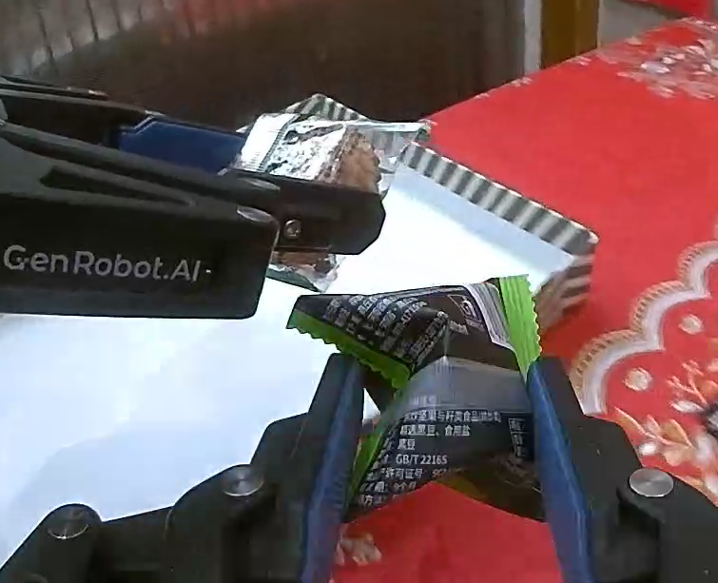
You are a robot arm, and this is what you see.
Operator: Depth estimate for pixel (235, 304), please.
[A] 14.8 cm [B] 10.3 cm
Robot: B
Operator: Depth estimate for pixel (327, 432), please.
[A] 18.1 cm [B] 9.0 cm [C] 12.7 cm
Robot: B
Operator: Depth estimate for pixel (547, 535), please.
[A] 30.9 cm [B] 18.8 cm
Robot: B
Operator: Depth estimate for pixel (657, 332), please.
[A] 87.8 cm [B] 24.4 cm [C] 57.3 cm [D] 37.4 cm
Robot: B
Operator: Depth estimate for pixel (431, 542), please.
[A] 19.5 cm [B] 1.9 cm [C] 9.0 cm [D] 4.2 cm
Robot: A
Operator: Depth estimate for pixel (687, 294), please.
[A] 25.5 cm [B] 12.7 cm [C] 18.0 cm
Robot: A
